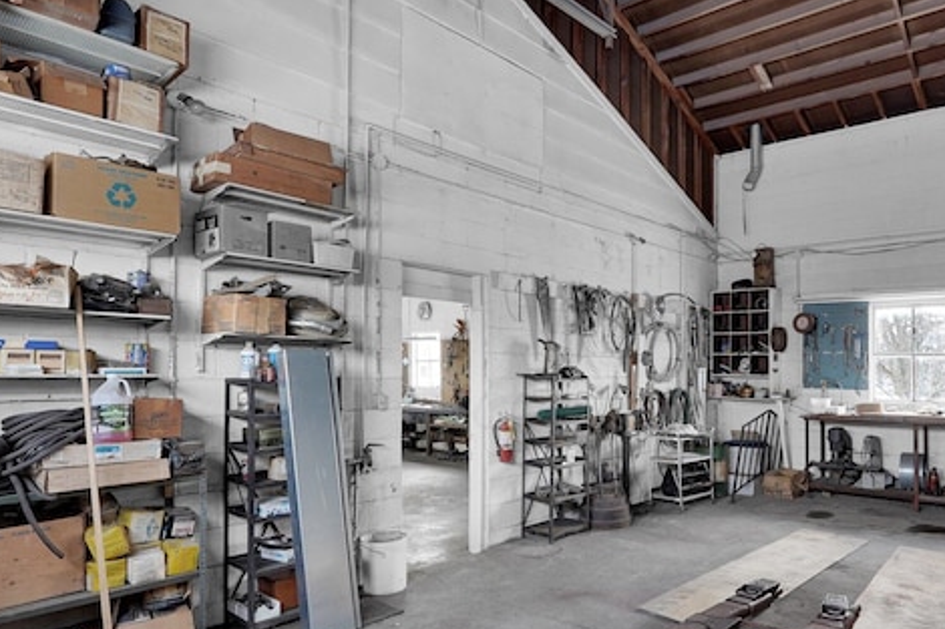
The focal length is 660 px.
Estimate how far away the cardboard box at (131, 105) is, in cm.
312.5
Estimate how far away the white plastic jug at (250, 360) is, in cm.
366.4
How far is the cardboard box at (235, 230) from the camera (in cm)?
356.8
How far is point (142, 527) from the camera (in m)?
3.031
